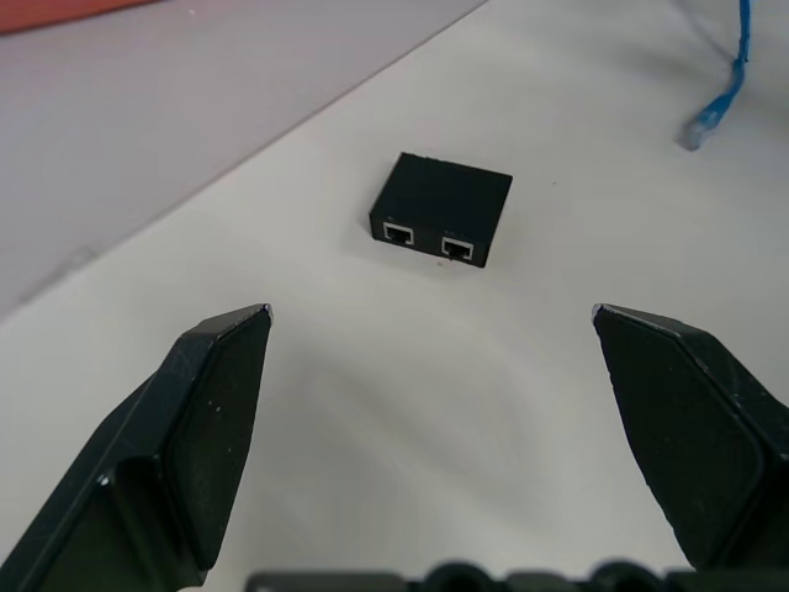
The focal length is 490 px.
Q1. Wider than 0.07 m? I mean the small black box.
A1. No.

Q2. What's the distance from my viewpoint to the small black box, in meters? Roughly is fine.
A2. Estimated at 0.22 m.

